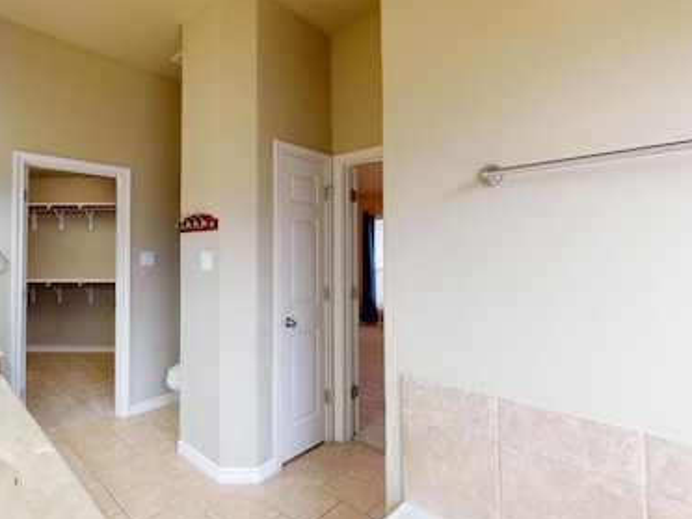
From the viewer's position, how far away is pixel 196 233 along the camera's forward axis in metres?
2.38

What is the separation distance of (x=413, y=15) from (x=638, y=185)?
77 cm

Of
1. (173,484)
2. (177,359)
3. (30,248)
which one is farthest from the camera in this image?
(30,248)

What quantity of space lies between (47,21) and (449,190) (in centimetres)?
293

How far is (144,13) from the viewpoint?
2.30 m

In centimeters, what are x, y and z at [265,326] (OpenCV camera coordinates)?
(-52, 39, 232)

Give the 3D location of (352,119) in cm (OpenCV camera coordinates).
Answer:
(0, -97, 273)

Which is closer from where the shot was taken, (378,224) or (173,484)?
(173,484)

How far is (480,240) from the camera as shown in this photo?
1174 millimetres

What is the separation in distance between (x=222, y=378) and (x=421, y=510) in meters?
1.38

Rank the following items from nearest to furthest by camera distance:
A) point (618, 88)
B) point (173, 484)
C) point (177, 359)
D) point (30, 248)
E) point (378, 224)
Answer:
point (618, 88)
point (173, 484)
point (177, 359)
point (30, 248)
point (378, 224)

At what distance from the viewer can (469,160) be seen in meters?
1.18

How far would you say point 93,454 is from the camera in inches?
91.1

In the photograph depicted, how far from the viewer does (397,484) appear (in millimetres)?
1318

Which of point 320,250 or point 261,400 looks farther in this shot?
point 320,250

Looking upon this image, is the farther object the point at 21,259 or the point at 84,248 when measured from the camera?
the point at 84,248

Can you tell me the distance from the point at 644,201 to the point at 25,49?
11.2 feet

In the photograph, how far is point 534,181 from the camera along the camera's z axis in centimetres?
111

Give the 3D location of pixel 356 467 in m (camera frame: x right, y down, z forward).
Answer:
(0.01, 1.28, 2.57)

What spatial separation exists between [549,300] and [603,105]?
18.3 inches

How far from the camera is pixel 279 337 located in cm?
244

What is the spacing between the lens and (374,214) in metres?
7.67

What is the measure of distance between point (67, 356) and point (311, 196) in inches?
158
